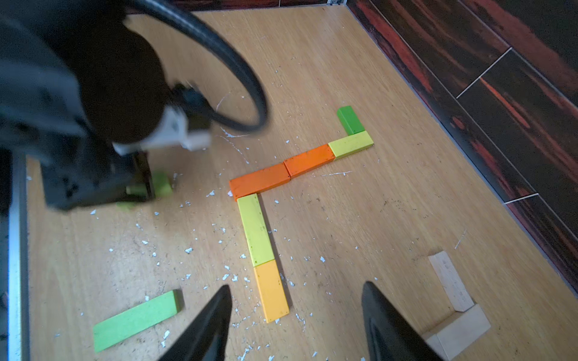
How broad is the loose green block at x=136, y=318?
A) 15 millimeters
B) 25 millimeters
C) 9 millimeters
B)
